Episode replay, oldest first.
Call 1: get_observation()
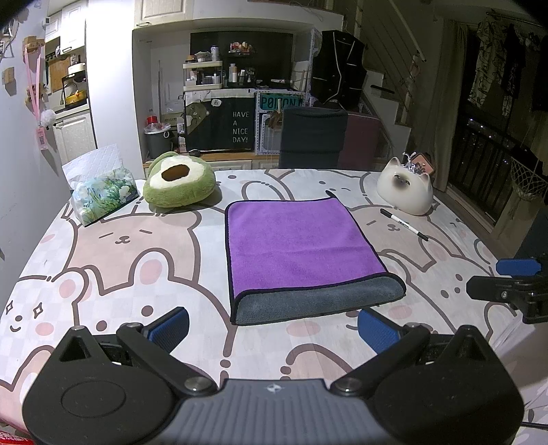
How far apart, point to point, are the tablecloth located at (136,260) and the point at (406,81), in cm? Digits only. 265
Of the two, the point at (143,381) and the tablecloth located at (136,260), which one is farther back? tablecloth located at (136,260)
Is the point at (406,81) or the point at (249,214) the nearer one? point at (249,214)
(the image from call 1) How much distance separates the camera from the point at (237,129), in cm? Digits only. 206
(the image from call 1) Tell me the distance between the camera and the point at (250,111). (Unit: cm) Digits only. 196
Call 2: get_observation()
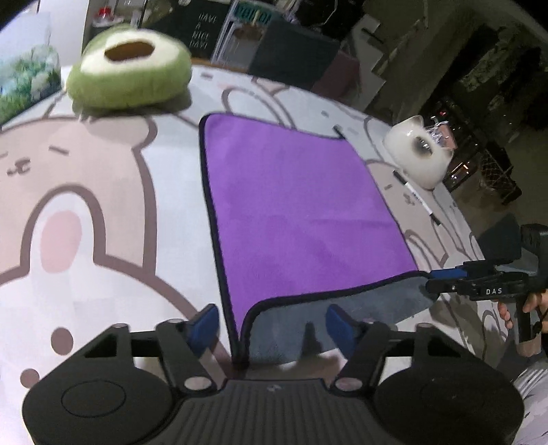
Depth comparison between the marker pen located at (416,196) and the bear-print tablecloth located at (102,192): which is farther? marker pen
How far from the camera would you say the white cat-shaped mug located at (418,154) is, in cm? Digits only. 48
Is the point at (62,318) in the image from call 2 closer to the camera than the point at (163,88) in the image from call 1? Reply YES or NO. YES
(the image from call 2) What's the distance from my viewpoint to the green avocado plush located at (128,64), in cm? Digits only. 20
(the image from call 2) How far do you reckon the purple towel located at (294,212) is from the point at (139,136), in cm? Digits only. 21
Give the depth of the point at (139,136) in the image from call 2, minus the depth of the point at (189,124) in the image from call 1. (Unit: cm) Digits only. -170
